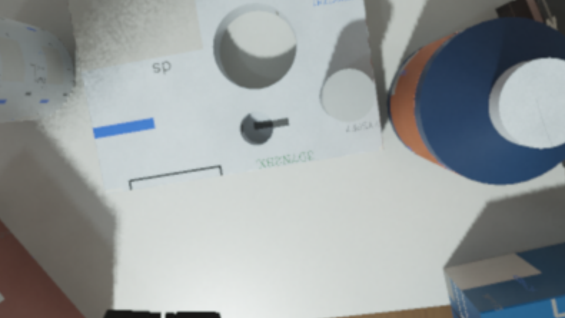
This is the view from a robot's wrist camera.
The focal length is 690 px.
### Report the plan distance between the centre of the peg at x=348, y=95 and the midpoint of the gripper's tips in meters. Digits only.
0.07

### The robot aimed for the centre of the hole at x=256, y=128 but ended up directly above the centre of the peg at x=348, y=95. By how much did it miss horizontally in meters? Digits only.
0.05

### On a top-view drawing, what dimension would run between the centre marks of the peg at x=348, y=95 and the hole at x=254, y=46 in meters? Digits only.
0.05

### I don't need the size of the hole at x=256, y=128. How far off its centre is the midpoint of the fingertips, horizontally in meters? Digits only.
0.03

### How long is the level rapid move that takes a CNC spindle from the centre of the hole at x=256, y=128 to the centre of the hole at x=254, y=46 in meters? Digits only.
0.04

